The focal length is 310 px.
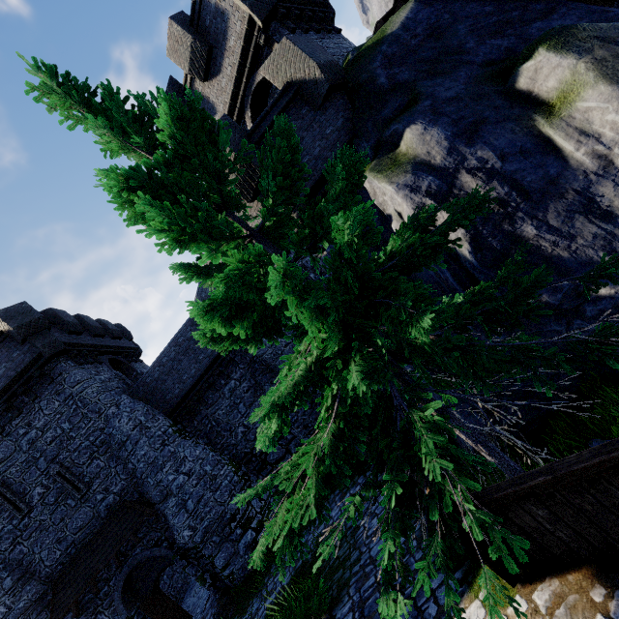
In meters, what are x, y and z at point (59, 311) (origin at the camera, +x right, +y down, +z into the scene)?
(-14.60, 0.14, 18.08)

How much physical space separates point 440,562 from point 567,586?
6.29ft

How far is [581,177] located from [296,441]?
55.4 ft

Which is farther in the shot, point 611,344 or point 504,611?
point 504,611

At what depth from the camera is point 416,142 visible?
7602mm

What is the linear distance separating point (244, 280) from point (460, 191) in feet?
18.9

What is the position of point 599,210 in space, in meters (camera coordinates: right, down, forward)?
(5.46, -1.87, 5.84)

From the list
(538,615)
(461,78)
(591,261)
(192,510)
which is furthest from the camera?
(192,510)

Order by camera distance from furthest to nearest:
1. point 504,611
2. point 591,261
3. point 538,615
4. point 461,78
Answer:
point 461,78 > point 591,261 > point 504,611 > point 538,615

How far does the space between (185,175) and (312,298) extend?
3.13m

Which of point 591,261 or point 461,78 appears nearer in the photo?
point 591,261

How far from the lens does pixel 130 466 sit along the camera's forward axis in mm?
15305

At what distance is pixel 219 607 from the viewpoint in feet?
45.8

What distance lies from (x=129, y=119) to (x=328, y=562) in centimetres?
1191

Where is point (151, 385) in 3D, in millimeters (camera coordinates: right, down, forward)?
(-9061, 4350, 17734)

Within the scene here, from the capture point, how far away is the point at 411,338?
452cm

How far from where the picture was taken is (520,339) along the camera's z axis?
18.8 ft

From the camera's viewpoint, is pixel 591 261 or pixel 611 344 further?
pixel 591 261

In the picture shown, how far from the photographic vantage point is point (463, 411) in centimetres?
815

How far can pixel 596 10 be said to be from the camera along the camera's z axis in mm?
7820

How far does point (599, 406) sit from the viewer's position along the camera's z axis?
6586mm

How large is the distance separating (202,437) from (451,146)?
18539 mm

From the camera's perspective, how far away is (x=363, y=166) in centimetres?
448
